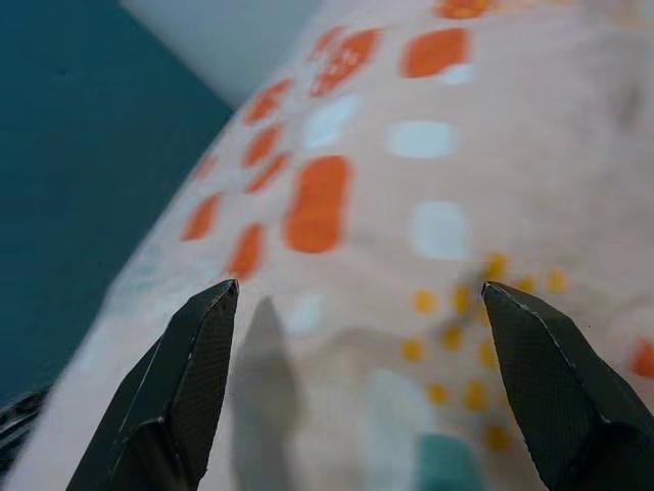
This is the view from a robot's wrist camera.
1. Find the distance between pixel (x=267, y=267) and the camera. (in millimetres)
141 millimetres
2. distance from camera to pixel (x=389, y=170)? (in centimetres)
14.2 centimetres
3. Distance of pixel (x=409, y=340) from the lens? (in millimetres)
115 millimetres
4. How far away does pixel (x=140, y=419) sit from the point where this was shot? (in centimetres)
6.6 centimetres
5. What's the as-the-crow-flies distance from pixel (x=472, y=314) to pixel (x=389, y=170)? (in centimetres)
5.6 centimetres
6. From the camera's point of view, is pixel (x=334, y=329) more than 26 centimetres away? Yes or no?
No
